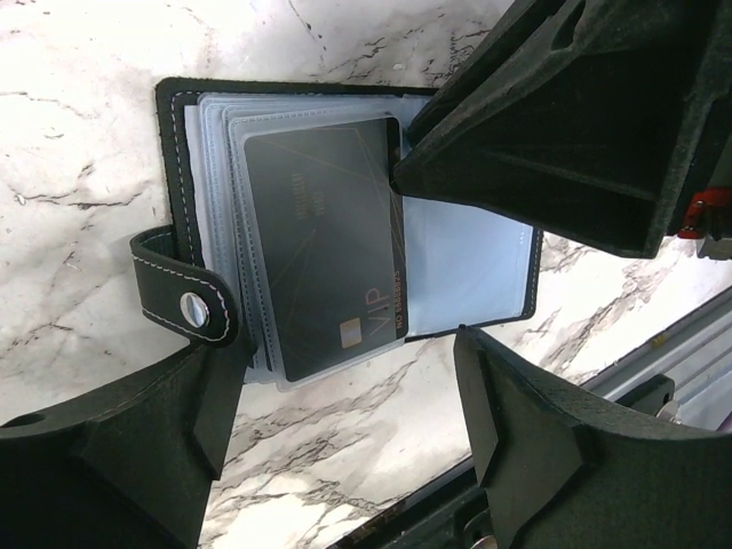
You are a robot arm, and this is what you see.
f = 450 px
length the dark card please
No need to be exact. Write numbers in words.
Eight centimetres.
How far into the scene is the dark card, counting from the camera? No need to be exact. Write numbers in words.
Fifteen centimetres.
